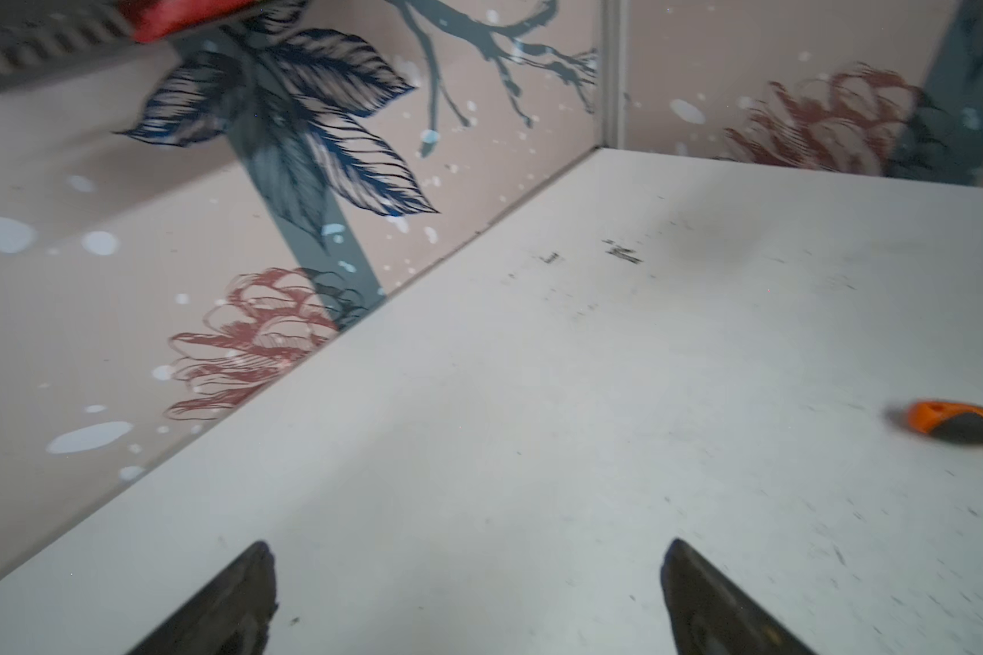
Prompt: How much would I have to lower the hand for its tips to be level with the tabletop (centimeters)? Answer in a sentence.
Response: The drop is 20.3 centimeters.

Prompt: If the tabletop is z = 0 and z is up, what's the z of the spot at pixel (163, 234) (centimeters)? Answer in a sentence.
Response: It's 18.2 centimeters up.

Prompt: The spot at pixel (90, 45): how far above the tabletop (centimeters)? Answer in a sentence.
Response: Its height is 32.1 centimeters.

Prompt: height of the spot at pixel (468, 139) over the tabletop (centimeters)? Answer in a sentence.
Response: Its height is 11.6 centimeters.

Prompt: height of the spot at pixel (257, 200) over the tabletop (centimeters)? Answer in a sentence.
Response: Its height is 17.1 centimeters.

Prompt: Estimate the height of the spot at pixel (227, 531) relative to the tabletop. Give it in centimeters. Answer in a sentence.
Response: It's 0.0 centimeters up.

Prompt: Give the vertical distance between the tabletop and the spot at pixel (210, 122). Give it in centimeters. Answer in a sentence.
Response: Its height is 25.2 centimeters.

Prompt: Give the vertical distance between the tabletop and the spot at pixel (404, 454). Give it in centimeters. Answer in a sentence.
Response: Its height is 0.0 centimeters.

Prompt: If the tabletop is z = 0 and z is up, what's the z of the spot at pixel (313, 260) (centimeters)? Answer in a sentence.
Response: It's 8.1 centimeters up.

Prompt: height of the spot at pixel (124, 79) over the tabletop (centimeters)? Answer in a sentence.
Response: It's 30.3 centimeters up.

